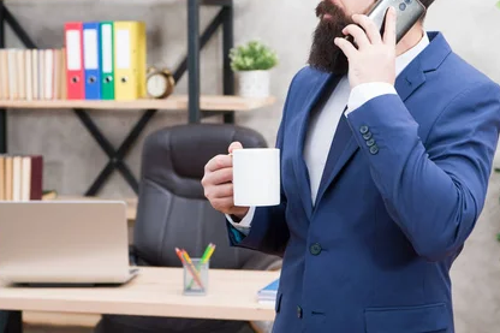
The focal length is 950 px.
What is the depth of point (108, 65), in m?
3.834
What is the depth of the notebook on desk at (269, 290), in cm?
253.3
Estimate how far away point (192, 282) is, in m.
2.611
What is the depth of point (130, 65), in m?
3.811
